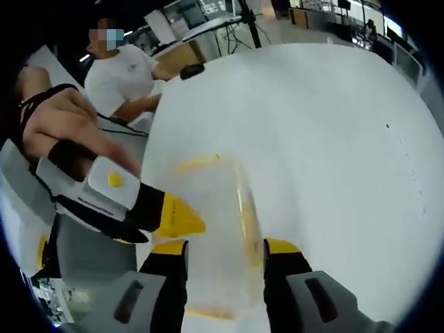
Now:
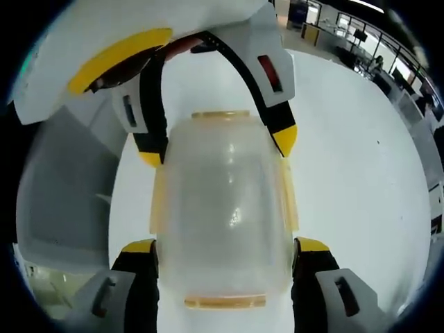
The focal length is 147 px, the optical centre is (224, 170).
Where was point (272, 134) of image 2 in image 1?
moved
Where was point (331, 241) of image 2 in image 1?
[330, 260]
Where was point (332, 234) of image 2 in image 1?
[330, 253]
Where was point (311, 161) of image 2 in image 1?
[304, 177]
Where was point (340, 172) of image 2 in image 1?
[341, 181]
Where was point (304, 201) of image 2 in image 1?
[296, 223]
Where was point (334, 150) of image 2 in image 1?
[333, 156]
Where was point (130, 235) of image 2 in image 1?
hidden
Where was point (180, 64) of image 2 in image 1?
[172, 95]
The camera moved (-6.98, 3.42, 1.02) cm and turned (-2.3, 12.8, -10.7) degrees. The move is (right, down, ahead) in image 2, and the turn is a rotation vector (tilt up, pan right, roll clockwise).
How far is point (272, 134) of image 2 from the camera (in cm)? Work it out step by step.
In image 1: it moved, so can't triangulate
Depth by eye ≈ 10.2 cm
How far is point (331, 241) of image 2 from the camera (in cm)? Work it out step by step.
In image 1: (330, 260)
Lens distortion: too large to triangulate
Depth by eye ≈ 15.2 cm
